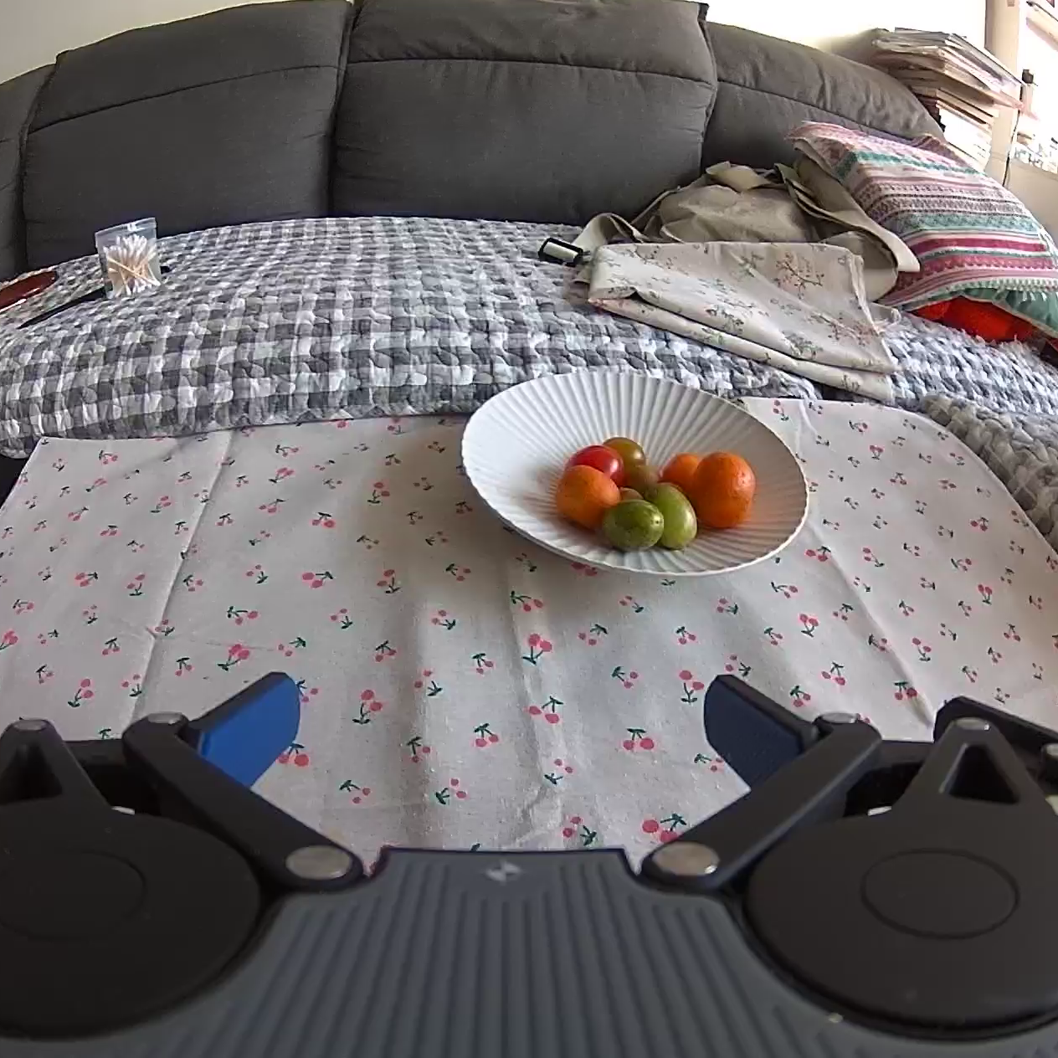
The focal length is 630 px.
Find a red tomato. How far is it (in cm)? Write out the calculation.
Location: (604, 459)
Edge pixels: (577, 452), (623, 470)
Apparent span = √((623 − 577)² + (470 − 452)²) = 49 px
Actual span ≈ 3.1 cm
Distance = focal length × actual span / apparent span = 630 × 3.1 / 49 = 39.9 cm
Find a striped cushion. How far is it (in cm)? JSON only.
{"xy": [977, 243], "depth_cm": 52.9}
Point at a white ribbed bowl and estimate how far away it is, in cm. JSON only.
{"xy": [526, 432], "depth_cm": 41.2}
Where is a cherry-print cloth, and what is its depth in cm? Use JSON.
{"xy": [498, 693], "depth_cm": 28.5}
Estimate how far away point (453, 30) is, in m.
0.75
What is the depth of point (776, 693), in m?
0.28
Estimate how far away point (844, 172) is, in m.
0.63
